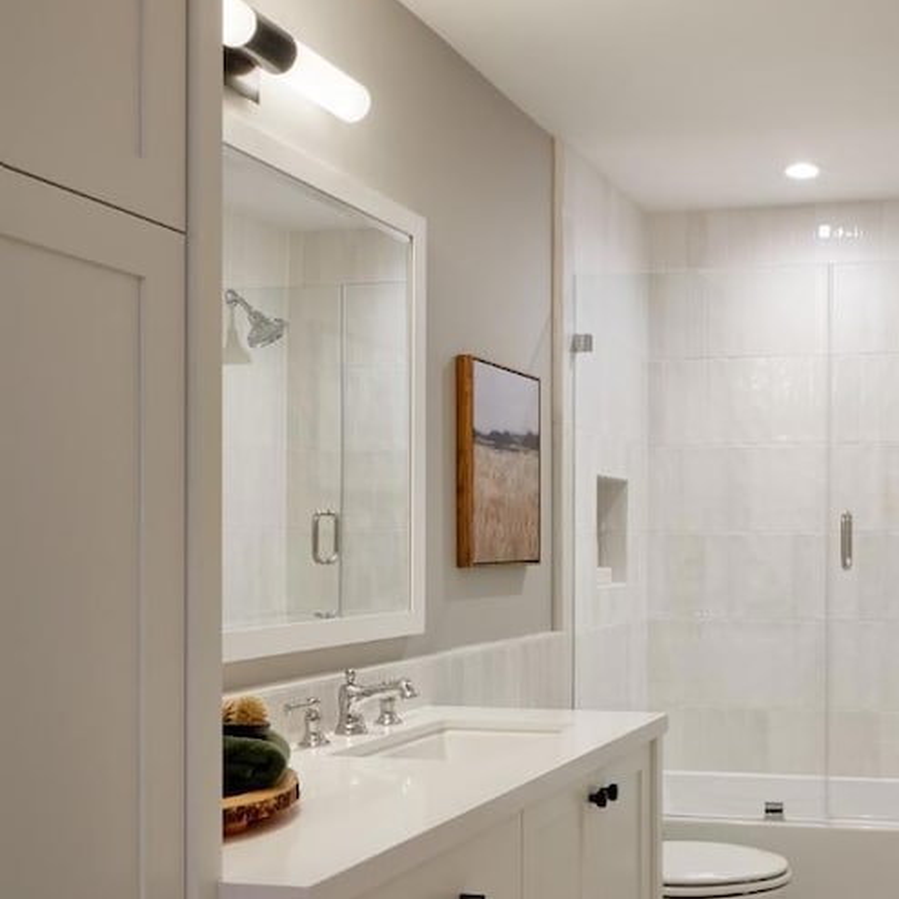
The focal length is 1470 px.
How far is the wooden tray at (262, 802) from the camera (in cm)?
173.1
